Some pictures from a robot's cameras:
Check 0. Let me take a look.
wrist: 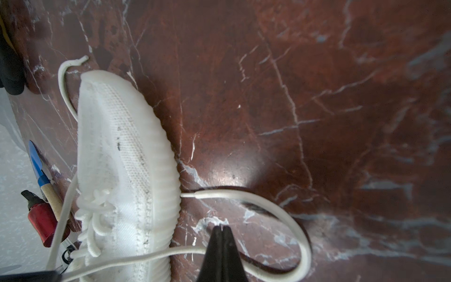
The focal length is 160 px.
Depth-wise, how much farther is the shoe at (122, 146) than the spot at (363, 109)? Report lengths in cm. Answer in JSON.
{"value_cm": 4.5}
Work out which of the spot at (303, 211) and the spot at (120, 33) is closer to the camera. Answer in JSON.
{"value": "spot at (303, 211)"}
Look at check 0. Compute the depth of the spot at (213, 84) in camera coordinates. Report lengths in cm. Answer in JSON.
{"value_cm": 9.6}
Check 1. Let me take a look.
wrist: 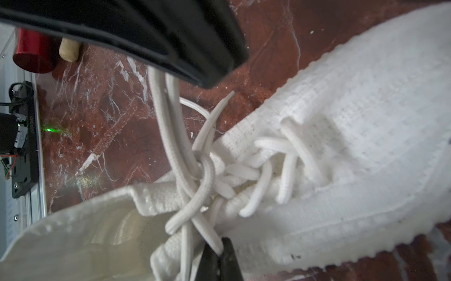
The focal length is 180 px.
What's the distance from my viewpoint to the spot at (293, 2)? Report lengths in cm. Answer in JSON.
{"value_cm": 14.1}
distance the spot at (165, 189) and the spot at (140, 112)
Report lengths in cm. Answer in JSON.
{"value_cm": 13.8}
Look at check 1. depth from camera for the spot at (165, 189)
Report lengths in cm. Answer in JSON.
{"value_cm": 8.7}
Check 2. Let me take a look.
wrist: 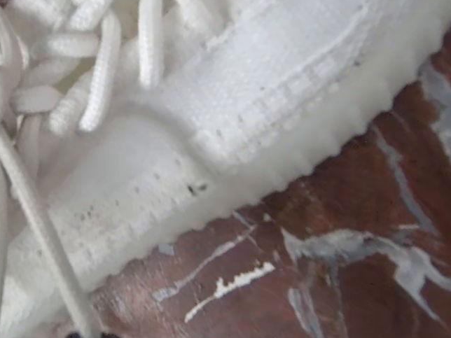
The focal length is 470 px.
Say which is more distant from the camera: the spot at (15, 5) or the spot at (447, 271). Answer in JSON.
{"value": "spot at (447, 271)"}
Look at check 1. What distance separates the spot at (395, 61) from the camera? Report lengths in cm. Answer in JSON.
{"value_cm": 8.8}
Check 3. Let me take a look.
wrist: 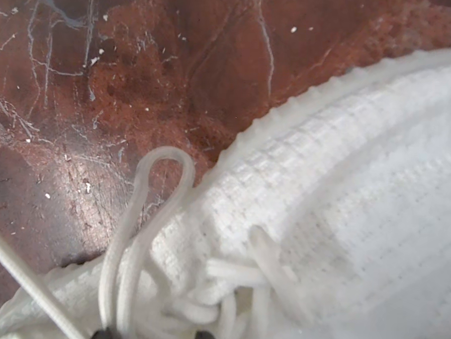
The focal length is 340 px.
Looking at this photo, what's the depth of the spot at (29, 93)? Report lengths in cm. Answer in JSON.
{"value_cm": 16.6}
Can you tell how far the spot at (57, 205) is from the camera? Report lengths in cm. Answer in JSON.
{"value_cm": 16.7}
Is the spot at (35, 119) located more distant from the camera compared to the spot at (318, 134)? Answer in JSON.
{"value": true}
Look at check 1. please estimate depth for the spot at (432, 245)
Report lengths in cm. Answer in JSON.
{"value_cm": 9.5}
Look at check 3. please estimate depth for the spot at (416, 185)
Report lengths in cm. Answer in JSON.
{"value_cm": 12.0}
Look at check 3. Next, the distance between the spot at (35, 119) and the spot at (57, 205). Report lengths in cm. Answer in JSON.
{"value_cm": 4.6}
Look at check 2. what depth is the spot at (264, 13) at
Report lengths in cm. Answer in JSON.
{"value_cm": 11.1}
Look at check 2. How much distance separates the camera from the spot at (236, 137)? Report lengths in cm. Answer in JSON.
{"value_cm": 12.1}
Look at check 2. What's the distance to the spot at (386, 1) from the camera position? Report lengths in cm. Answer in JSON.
{"value_cm": 11.3}
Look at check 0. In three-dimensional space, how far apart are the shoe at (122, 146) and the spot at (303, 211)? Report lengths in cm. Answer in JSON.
{"value_cm": 12.0}
